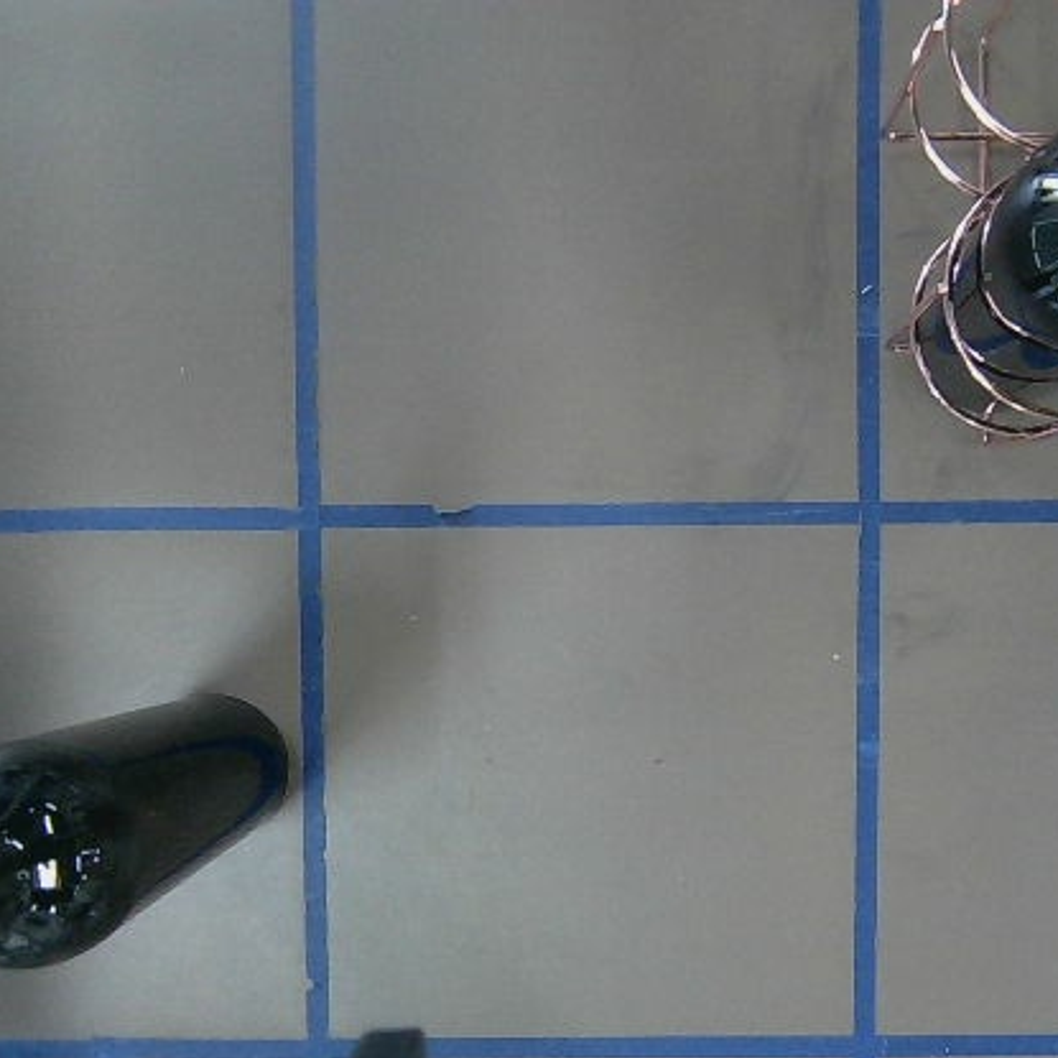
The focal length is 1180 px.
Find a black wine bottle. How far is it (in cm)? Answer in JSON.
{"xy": [49, 834], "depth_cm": 35.7}
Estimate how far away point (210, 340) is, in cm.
51.1
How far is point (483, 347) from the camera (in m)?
0.511
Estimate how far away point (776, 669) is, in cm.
52.0
